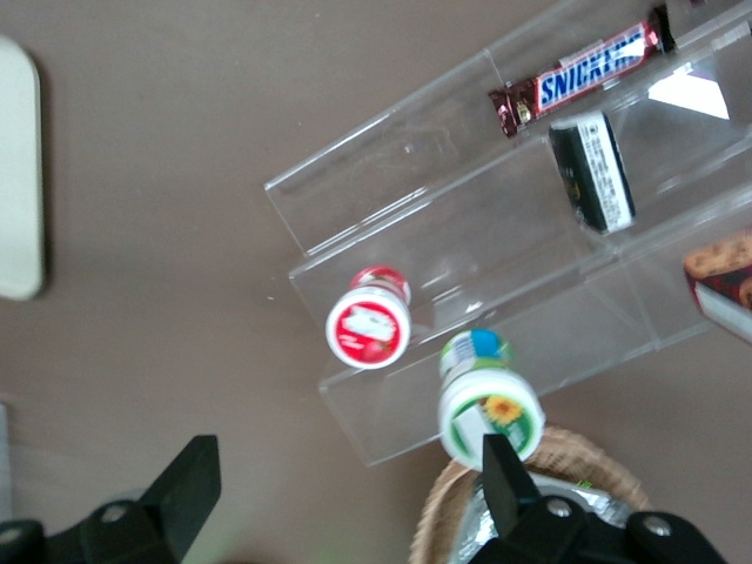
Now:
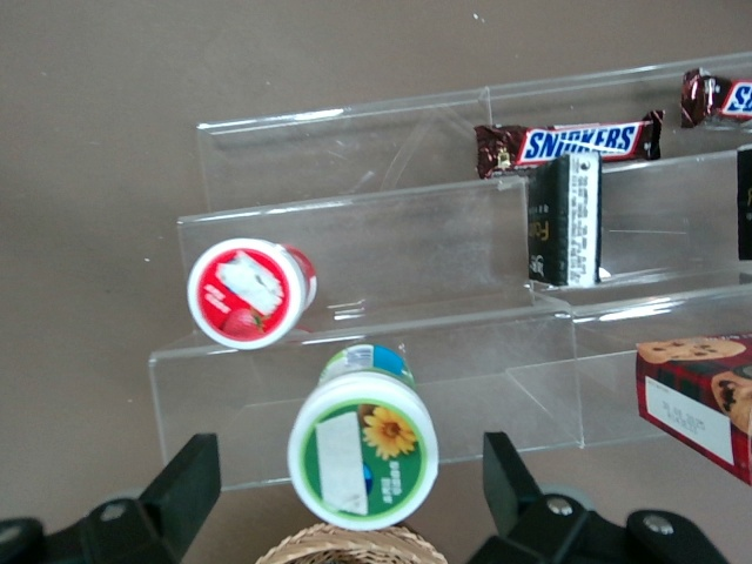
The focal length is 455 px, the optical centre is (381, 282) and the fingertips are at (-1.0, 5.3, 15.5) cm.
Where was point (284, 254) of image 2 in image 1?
[383, 295]
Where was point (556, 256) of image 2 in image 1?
[592, 211]
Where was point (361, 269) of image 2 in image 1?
[438, 261]
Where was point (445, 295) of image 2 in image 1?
[513, 256]
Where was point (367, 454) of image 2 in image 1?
[491, 426]
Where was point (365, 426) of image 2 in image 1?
[484, 412]
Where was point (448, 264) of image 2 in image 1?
[506, 231]
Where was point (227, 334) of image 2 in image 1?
[367, 361]
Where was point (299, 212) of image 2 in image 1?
[373, 236]
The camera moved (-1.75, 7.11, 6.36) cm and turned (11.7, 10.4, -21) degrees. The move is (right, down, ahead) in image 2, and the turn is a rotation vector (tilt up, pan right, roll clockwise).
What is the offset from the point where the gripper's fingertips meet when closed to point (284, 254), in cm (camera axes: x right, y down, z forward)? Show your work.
Same point in image 1: (383, 295)
Lens distortion: small
Without the rotation = (383, 295) rotated by (-11.7, -10.4, 21) degrees = (278, 373)
Disparity in y = 373 − 254 = 119 px
Pixels from centre = 373 − 282 = 91 px
Depth = (focal length × move down − pixels from centre × move ahead) / disparity = (455 × 7.11 − 91 × 6.36) / 119 = (3235.05 − 578.76) / 119 = 2656.29 / 119 = 22.3 cm
Right of the camera = (x − centre x) × depth / focal length = (284 − 381) × 22.3 / 455 = -4.8 cm
Down from the camera = (y − centre y) × depth / focal length = (254 − 282) × 22.3 / 455 = -1.4 cm
Offset = (right, down, depth) − fingertips = (-4.8, -1.4, 22.3) − (-1.0, 5.3, 15.5) = (-3.8, -6.7, 6.8) cm
Between the fingers? no
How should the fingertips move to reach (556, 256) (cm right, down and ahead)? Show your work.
Same point in image 1: (592, 211)
Lens distortion: small
Without the rotation = (592, 211) rotated by (-11.7, -10.4, 21) degrees = (495, 365)
Disparity in y = 365 − 256 = 109 px
Pixels from centre = 365 − 282 = 83 px
Depth = (focal length × move down − pixels from centre × move ahead) / disparity = (455 × 7.11 − 83 × 6.36) / 109 = (3235.05 − 527.88) / 109 = 2707.17 / 109 = 24.8 cm
Right of the camera = (x − centre x) × depth / focal length = (556 − 381) × 24.8 / 455 = 9.5 cm
Down from the camera = (y − centre y) × depth / focal length = (256 − 282) × 24.8 / 455 = -1.4 cm
Offset = (right, down, depth) − fingertips = (9.5, -1.4, 24.8) − (-1.0, 5.3, 15.5) = (10.5, -6.7, 9.3) cm
Between the fingers? no
